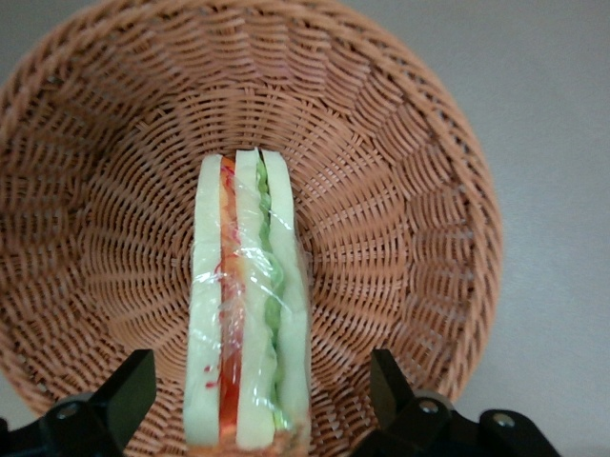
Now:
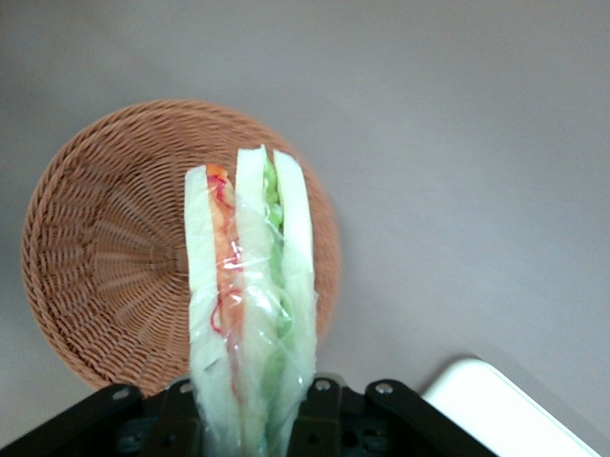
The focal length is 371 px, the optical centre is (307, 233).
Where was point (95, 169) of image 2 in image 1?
[101, 90]
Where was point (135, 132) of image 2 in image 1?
[177, 34]
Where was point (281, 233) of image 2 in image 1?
moved
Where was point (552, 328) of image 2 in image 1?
out of view
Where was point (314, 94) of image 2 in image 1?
[486, 19]
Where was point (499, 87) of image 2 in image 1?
out of view
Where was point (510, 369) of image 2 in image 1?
out of view
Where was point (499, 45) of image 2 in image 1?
out of view
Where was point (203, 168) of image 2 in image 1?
moved
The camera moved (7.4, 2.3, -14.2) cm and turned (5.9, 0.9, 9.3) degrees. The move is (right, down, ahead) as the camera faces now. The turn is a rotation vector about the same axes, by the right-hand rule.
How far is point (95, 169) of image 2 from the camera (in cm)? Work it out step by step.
Same point in image 1: (101, 90)
Lens distortion: small
With the camera's turn undone = (101, 90) rotated by (-5.9, -0.9, -9.3) degrees = (82, 166)
Disparity in x = 82 - 95 = -13 px
Pixels from centre = 82 - 307 = -225 px
Depth = (focal length * move right - pixels from centre * move ahead) / disparity = (371 * 7.4 - (-225) * (-14.2)) / (-13) = (2745.4 - 3195) / (-13) = -449.6 / (-13) = 34.6 cm
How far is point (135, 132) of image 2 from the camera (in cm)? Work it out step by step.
Same point in image 1: (177, 34)
Lens distortion: small
With the camera's turn undone = (177, 34) rotated by (-5.9, -0.9, -9.3) degrees = (150, 102)
Disparity in y = 102 - 132 = -30 px
Pixels from centre = 102 - 233 = -131 px
Depth = (focal length * move down - pixels from centre * move ahead) / disparity = (371 * 2.3 - (-131) * (-14.2)) / (-30) = (853.3 - 1860.2) / (-30) = -1006.9 / (-30) = 33.6 cm
